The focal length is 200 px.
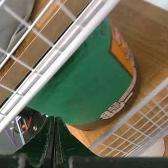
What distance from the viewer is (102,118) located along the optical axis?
207 mm

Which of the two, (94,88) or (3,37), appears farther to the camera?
(94,88)

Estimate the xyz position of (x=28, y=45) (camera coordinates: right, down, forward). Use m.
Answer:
(-0.023, -0.016, 0.079)

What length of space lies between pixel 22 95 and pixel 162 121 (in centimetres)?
14.4

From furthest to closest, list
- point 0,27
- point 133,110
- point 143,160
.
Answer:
point 133,110 > point 0,27 > point 143,160

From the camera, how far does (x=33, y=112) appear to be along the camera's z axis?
26.70 inches

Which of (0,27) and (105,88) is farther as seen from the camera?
(105,88)

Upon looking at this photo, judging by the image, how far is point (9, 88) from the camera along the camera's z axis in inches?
3.23

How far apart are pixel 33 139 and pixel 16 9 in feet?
0.19

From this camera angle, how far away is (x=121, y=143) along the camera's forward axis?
19.3cm

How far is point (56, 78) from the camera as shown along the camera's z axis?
0.458ft

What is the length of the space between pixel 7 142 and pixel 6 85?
707 mm

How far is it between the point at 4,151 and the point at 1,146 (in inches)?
1.27

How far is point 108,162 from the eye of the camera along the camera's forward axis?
33 millimetres

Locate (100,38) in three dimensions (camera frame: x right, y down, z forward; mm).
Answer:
(11, -33, 146)

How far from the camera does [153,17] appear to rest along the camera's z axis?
0.842 ft

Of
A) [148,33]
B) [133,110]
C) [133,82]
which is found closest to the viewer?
[133,110]

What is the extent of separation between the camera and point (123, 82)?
0.19m

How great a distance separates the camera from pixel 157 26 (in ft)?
0.81

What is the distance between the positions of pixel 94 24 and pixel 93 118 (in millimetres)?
136

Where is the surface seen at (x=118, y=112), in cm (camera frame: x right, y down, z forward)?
(3.5, 3.0, 21.1)

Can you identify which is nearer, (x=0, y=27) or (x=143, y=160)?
(x=143, y=160)

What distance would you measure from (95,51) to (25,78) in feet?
0.23
